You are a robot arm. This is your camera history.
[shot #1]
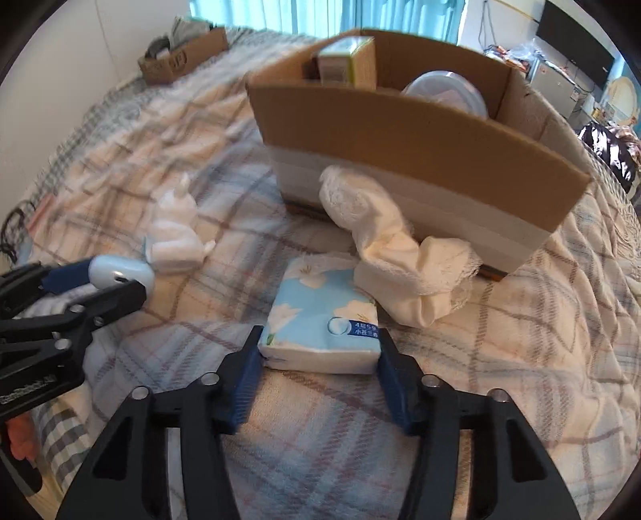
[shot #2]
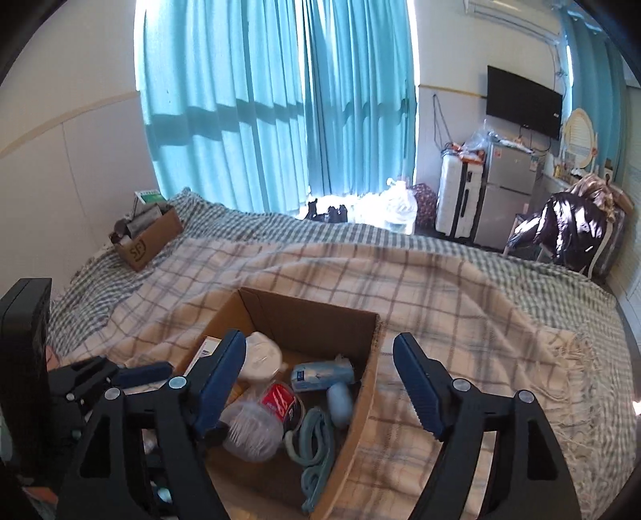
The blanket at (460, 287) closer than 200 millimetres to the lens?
No.
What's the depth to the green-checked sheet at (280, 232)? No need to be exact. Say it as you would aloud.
Five hundred ninety millimetres.
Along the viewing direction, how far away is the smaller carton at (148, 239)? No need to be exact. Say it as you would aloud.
Five hundred sixty-eight millimetres.
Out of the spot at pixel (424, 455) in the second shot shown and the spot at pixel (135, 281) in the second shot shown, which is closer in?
The spot at pixel (424, 455) in the second shot shown.
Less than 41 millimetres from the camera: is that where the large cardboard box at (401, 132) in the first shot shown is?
No.
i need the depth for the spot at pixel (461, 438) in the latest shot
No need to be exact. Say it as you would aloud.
Fifty millimetres.
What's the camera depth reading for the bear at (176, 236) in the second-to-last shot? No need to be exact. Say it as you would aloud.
One hundred forty-seven millimetres.
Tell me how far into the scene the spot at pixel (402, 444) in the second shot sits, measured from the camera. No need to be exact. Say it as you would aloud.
Two hundred fifteen millimetres.
